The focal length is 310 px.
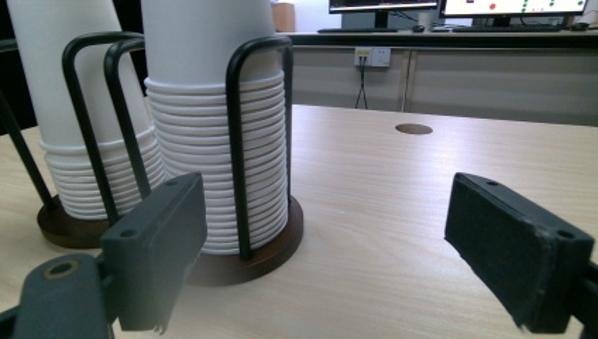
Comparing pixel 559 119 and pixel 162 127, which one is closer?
pixel 162 127

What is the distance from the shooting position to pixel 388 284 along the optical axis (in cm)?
17.3

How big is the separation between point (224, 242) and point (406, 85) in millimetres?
1582

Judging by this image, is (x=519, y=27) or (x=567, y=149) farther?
(x=519, y=27)

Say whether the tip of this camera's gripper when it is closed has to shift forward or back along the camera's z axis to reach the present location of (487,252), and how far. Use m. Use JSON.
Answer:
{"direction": "back", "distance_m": 0.040}

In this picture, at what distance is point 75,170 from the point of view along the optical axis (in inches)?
7.74

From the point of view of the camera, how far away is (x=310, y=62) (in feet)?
5.663

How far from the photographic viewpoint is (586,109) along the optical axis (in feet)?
4.352

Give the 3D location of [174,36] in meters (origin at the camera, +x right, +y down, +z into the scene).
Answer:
(-0.055, -0.059, 0.135)

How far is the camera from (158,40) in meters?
0.139

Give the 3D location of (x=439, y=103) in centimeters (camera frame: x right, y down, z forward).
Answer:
(71.0, -32.8, 154.2)

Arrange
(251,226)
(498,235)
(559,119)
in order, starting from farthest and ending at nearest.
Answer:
(559,119), (251,226), (498,235)

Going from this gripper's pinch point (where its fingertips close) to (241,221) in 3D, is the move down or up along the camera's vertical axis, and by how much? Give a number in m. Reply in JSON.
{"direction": "down", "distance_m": 0.022}

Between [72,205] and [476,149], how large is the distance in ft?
1.292

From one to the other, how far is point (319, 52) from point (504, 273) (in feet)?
5.730

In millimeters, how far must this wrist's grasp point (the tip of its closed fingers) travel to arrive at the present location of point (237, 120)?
56

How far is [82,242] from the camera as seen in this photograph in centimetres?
20.2

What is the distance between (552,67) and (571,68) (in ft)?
0.225

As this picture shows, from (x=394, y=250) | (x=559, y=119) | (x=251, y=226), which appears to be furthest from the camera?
(x=559, y=119)

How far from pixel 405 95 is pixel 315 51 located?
0.543 meters

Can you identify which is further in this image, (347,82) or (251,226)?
(347,82)

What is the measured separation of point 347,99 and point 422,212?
1550mm

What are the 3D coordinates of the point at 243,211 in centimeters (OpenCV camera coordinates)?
(-2.9, 2.2, 16.4)

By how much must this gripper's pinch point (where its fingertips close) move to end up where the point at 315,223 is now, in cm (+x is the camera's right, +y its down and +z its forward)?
(0.4, 3.4, 11.6)

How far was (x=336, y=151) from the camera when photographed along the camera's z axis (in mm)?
354

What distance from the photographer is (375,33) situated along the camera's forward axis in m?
1.496

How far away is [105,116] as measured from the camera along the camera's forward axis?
0.195 meters
